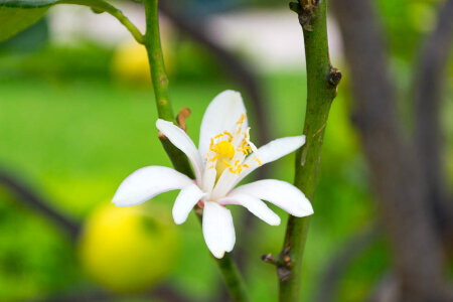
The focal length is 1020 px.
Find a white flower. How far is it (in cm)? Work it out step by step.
Pixel: (218, 173)
Opposite edges: (120, 185), (293, 185)
Size in pixels = 293 - 120 = 173 px
Physical size ≈ 4.3 cm
Distance = focal length × physical size / size in pixels = 1020 × 4.3 / 173 = 25.4 cm
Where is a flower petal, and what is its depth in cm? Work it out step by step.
Pixel: (278, 195)
Opposite edges: (237, 187), (312, 207)
Size in pixels = √((312 - 237)² + (207 - 187)²) = 78 px
Physical size ≈ 1.9 cm
Distance = focal length × physical size / size in pixels = 1020 × 1.9 / 78 = 24.8 cm
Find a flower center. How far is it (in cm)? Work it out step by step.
Pixel: (230, 150)
Opposite edges: (215, 180), (245, 115)
Size in pixels = √((245 - 215)² + (180 - 115)²) = 72 px
Physical size ≈ 1.9 cm
Distance = focal length × physical size / size in pixels = 1020 × 1.9 / 72 = 26.9 cm
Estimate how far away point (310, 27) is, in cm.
23.6
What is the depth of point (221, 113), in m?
0.27
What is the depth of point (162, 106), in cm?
24.2
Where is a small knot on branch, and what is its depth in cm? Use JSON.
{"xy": [284, 265], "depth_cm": 25.2}
